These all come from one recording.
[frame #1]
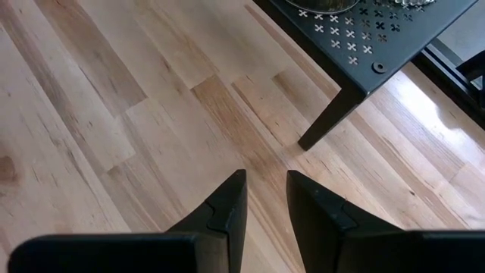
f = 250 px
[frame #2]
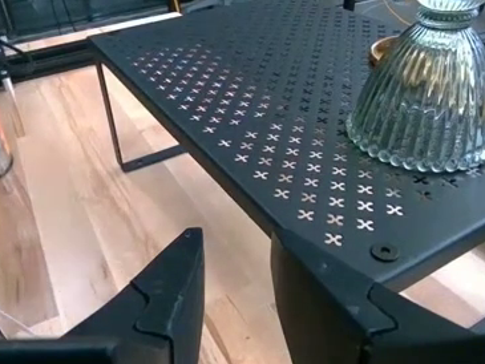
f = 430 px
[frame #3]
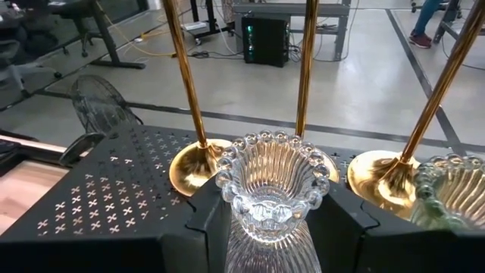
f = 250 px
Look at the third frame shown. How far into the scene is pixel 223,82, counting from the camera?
approx. 2.49 meters

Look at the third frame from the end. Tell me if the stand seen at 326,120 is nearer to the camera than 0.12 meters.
no

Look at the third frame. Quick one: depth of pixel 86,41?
approx. 3.27 meters

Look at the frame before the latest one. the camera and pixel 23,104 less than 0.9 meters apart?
yes

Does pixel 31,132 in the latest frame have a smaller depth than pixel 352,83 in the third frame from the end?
no

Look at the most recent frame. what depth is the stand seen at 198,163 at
approx. 0.20 meters

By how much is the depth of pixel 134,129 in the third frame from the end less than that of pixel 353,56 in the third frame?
2.50 meters

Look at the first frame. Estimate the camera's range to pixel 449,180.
approx. 0.29 meters

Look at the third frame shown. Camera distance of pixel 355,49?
approx. 2.94 meters

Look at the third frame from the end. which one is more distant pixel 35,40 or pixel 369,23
pixel 35,40

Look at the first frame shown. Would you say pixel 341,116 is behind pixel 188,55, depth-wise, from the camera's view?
no

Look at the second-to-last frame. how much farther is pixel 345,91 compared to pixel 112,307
approx. 0.20 meters

